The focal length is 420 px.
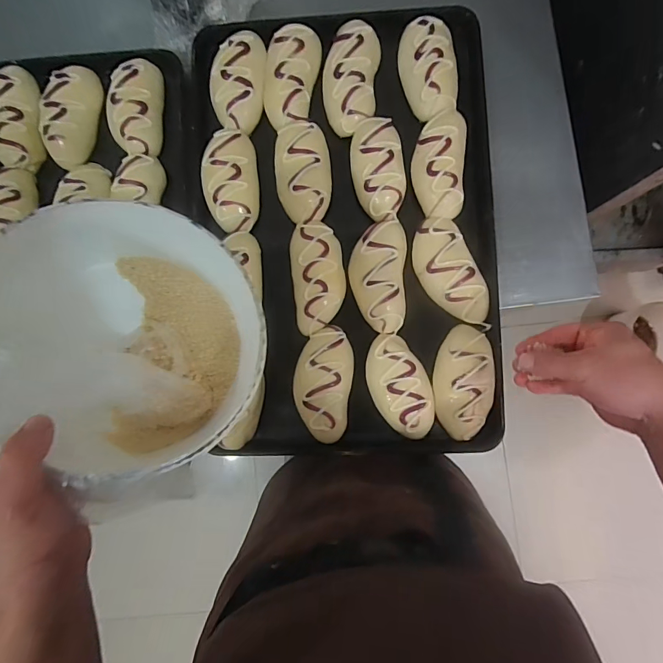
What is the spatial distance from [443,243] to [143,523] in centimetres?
44.7

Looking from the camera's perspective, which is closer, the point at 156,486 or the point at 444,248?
the point at 156,486

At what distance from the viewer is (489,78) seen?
0.61 meters

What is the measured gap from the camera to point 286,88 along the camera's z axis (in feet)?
1.82

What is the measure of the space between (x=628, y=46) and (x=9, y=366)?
817 mm

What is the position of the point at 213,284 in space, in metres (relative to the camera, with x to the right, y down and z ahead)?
(-0.115, -0.046, 0.405)

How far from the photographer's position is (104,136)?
593 millimetres

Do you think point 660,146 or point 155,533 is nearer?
point 155,533

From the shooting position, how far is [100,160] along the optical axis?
60.4 centimetres

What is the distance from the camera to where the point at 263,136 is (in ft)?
1.97

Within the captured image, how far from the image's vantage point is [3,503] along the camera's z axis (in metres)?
0.24

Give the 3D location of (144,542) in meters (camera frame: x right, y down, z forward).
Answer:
(-0.159, 0.180, 0.356)

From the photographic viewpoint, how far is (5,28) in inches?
24.56

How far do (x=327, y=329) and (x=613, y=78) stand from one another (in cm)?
56.7

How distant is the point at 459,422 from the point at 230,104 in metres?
0.52

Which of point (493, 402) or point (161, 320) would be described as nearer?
point (161, 320)

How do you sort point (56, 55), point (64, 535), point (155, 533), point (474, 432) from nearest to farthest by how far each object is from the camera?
point (64, 535) < point (155, 533) < point (474, 432) < point (56, 55)

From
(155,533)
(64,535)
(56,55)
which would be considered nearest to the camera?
(64,535)

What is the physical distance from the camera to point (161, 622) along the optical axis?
1.215 feet

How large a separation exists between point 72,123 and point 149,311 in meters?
0.37

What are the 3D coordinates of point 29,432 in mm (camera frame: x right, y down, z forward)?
(-186, 63, 257)

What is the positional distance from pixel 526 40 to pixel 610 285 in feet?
3.09

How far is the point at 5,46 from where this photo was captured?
62.2 centimetres
